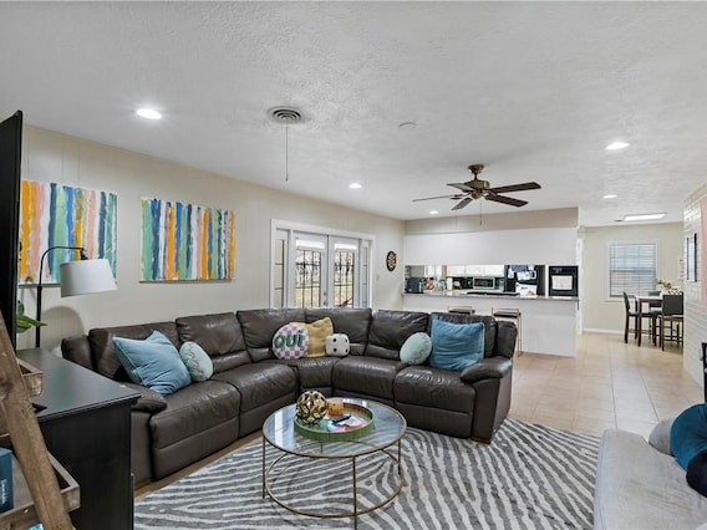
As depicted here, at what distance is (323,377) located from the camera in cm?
391

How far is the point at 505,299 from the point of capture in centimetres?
690

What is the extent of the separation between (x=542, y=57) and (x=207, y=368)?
10.5 ft

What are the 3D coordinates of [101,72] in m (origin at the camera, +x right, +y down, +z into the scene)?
(-1.37, -1.05, 2.16)

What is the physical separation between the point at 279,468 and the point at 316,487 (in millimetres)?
392

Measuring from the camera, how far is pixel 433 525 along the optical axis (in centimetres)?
214

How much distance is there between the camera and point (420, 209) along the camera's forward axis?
22.2ft

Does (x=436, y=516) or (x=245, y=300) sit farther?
(x=245, y=300)

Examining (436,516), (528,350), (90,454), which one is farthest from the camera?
(528,350)

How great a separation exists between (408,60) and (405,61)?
0.02 m

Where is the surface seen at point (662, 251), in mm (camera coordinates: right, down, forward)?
(6480, -273, 8138)

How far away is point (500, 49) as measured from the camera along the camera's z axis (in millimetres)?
1870

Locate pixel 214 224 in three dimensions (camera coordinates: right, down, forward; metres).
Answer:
(-1.51, -0.44, 4.30)

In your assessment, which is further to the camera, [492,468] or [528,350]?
[528,350]

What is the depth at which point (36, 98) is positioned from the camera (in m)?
2.51

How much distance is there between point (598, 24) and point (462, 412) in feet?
8.96

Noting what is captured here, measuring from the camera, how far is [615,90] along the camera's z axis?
2.28 meters

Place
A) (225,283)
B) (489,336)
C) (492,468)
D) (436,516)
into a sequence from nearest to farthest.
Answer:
(436,516)
(492,468)
(489,336)
(225,283)

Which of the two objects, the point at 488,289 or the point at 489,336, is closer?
the point at 489,336

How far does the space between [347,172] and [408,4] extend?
2.71 m

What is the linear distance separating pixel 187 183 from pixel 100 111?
143cm

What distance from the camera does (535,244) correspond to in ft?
22.3

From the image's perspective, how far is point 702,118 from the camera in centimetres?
270
